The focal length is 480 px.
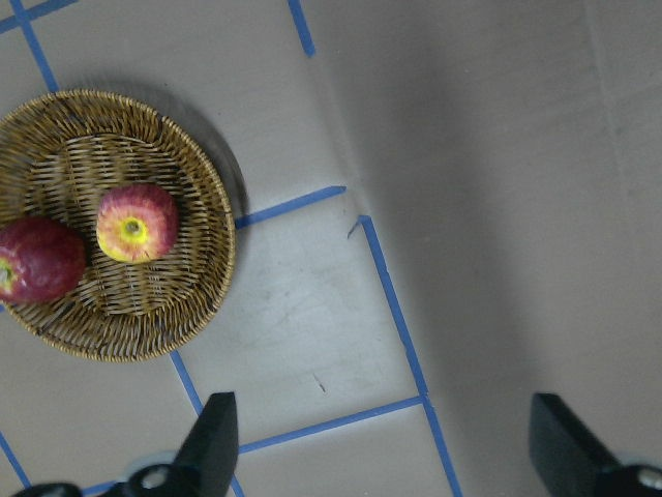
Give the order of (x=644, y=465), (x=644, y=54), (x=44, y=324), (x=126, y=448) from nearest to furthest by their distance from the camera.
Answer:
(x=644, y=465) < (x=644, y=54) < (x=44, y=324) < (x=126, y=448)

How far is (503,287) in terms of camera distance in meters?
0.48

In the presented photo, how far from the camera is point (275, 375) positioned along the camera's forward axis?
516mm

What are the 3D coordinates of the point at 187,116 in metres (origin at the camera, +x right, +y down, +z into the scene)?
(-0.141, -0.122, 0.448)

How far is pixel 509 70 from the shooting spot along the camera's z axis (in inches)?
16.78

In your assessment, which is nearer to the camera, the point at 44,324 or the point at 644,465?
the point at 644,465

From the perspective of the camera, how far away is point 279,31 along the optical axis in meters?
0.42

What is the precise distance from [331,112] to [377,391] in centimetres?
29.1

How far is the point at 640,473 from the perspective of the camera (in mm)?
98

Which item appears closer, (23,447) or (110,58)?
(110,58)

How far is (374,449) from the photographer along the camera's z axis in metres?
0.54

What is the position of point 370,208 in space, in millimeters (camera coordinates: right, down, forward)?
(30, -38, 464)

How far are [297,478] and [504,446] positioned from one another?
233 millimetres

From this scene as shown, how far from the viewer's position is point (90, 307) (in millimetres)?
496

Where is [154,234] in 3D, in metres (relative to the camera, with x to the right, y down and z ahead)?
(-0.158, -0.011, 0.412)

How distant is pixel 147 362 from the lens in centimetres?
51.8

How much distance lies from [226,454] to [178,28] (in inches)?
15.99

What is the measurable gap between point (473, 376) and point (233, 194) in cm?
30.8

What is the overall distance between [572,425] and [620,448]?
0.51 m

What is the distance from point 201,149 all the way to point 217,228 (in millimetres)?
77

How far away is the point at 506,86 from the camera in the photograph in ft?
1.41

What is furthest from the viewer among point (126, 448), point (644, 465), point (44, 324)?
point (126, 448)

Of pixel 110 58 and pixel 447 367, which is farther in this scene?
pixel 447 367
